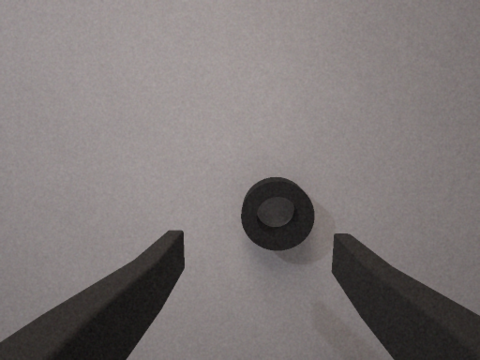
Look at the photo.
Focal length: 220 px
- the roll of tape at (285, 232) left-right relation to gripper: right
- sideways and up-down fingertip shift to point (59, 125): 16.6 cm left, then 7.1 cm up
- point (142, 193) up/down offset (gripper frame): 1.2 cm up
- TCP lateral offset to point (142, 193): 9.8 cm left
- lateral and vertical TCP move to point (358, 209): 8.6 cm right, then 0.2 cm up
